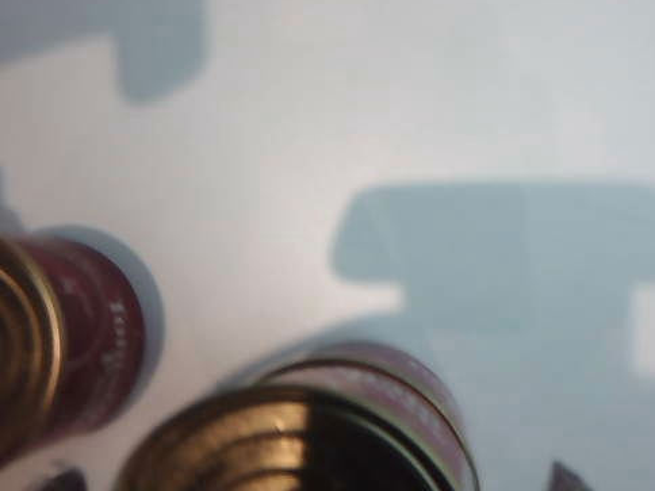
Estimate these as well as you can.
Query: Give the depth of the surface at 292,284 relative to the camera. Give it in cm. Tell me briefly.
Result: Maybe 15.6cm.
Query: What is the distance between the surface at 292,284 and the surface at 171,130, measured point to point? Give it in cm. Tell me briefly.
Result: Straight line: 5.2cm.
Query: Please determine how far apart the surface at 65,264 and the surface at 278,169 are. Give it in cm. Tell me briefly.
Result: Looks like 5.3cm.
Query: Find the distance between the surface at 65,264 and the camera. Give it in cm. Tell me briefly.
Result: Around 14.3cm.
Query: Tell me the distance from the viewpoint to the surface at 94,173. Give it in cm. Tell me briefly.
Result: Roughly 16.7cm.
